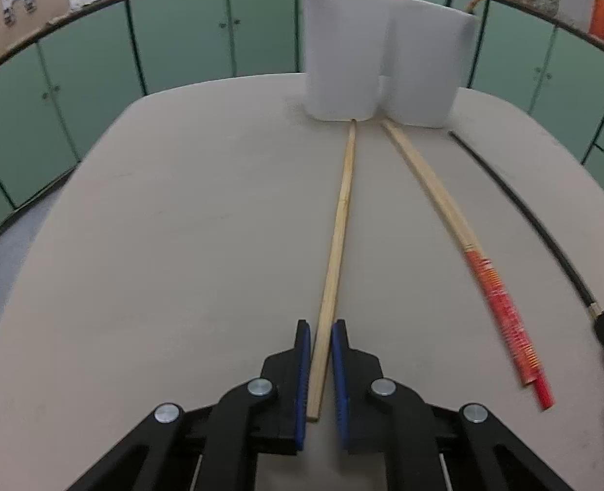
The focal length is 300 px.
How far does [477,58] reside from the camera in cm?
112.5

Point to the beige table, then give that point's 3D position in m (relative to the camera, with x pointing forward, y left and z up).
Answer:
(173,241), at (0.165, 0.076, 0.003)

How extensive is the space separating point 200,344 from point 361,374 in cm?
7.3

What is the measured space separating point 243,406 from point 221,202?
139 mm

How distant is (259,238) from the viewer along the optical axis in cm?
16.4

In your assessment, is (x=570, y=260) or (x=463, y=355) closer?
(x=463, y=355)

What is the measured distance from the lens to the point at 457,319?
12.6 centimetres

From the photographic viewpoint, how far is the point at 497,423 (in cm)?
5.5

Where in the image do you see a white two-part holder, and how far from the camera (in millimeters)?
(382, 70), 222 millimeters

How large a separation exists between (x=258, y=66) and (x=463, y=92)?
4.761 feet

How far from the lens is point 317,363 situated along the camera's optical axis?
0.379 feet

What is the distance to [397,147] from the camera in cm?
22.6

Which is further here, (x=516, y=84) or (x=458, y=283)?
(x=516, y=84)

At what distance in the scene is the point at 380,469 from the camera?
0.280ft

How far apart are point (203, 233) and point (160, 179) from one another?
0.077 metres

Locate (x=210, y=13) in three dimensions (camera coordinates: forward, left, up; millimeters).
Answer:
(1077, 459, 1123)

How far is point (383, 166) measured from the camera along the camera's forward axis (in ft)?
0.678

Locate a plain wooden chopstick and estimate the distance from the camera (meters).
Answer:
[341,226], 0.164 meters

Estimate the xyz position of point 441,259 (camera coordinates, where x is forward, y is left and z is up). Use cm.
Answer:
(15.0, -7.5, -0.7)

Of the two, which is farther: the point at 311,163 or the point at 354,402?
the point at 311,163
